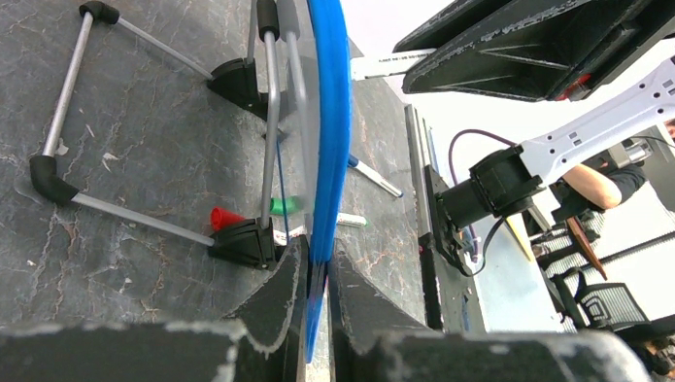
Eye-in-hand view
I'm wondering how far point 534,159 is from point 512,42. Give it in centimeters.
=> Roughly 39.5 cm.
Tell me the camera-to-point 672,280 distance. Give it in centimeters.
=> About 280.1 cm from the camera.
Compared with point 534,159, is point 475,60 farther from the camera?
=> No.
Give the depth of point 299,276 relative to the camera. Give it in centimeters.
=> Somewhere near 10.5 cm.
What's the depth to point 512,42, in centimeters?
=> Estimated at 20.0 cm.
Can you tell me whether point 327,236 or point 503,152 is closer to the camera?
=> Point 327,236 is in front.
